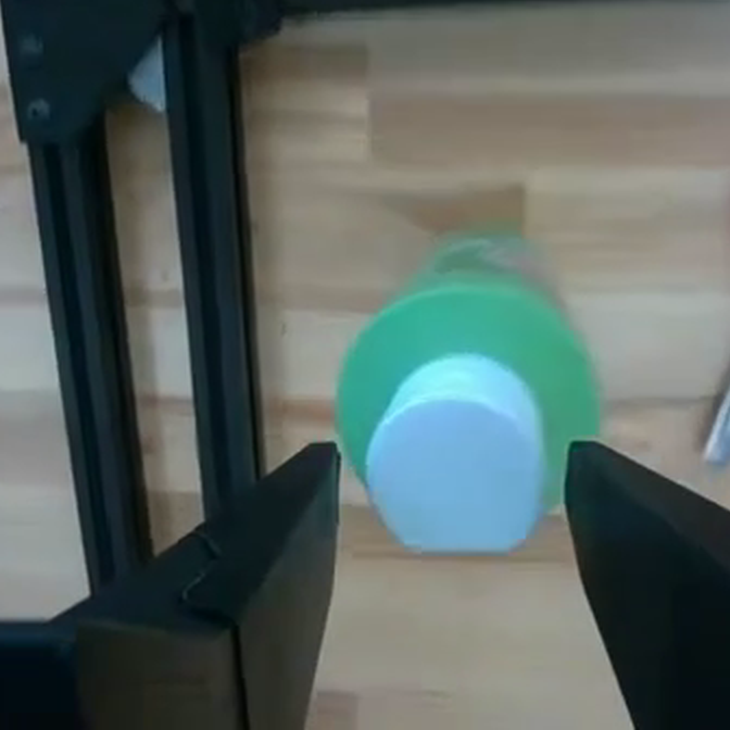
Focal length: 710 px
Quick check: the white flip cap at <457, 448> wider than 5 centimetres?
a: Yes
b: No
Answer: b: No
